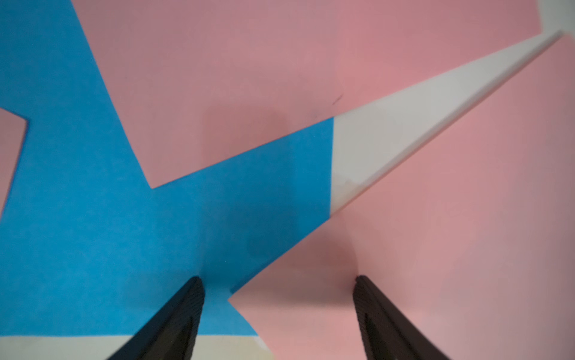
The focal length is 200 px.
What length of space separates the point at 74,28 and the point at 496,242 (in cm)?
20.9

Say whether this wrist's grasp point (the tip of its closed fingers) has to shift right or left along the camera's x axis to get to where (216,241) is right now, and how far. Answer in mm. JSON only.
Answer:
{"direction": "left", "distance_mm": 32}

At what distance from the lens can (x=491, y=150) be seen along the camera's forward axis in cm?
9.0

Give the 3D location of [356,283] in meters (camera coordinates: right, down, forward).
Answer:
(0.035, 0.048, 0.095)

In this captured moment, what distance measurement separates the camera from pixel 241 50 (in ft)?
0.28

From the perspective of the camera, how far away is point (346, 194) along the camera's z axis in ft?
0.32

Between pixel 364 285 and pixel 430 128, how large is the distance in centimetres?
7.1

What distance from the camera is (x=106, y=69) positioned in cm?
8.7

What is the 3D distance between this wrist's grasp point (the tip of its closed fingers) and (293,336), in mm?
31

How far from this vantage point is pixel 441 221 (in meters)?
0.10

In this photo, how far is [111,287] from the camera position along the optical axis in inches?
3.95

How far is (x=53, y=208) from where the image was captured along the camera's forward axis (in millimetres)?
94

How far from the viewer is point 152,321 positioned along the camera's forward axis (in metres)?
0.07

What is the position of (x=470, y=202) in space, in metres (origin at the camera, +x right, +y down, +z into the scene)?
(0.088, 0.012, 0.094)

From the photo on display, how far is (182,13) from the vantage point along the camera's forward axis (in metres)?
0.09

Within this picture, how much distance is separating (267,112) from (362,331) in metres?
0.10

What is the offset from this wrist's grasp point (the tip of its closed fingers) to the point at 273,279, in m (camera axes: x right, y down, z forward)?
(-0.004, -0.001, 0.007)

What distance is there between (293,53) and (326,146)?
4.0 cm

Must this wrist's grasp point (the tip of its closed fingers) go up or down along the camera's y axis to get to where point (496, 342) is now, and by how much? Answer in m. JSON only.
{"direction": "down", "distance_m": 0.030}

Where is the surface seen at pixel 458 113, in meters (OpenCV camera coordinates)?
(0.078, -0.025, 0.089)

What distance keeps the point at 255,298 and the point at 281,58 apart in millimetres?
108
